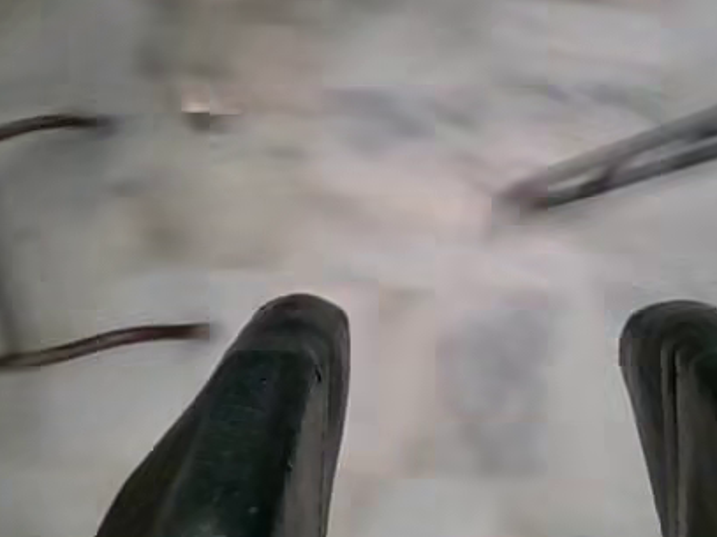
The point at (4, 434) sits 0.974 metres from the camera.
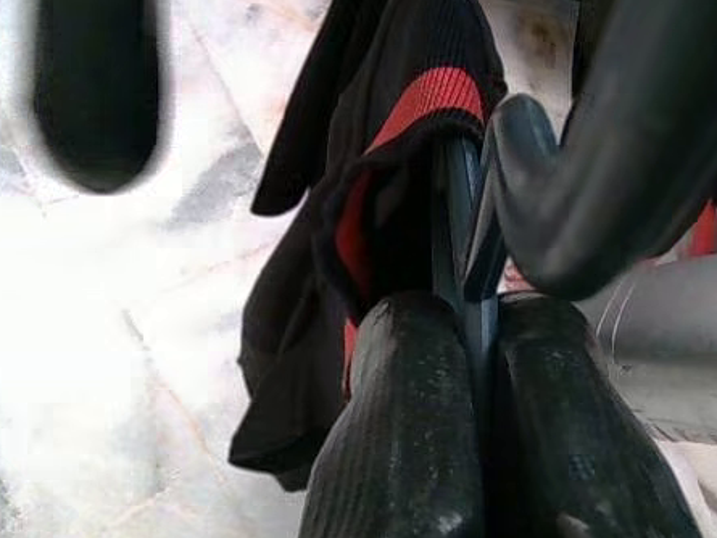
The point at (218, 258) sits 0.947 metres from the camera.
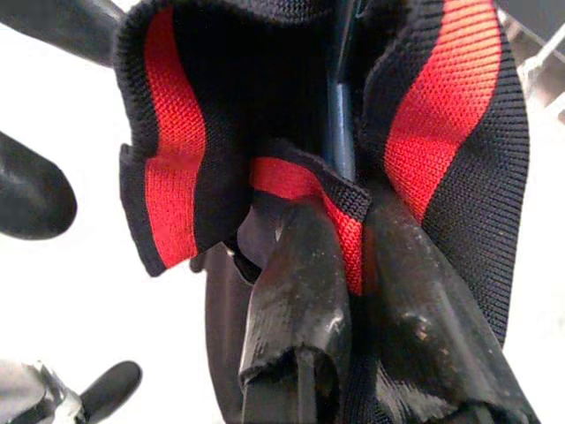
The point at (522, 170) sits 0.076 metres from the camera.
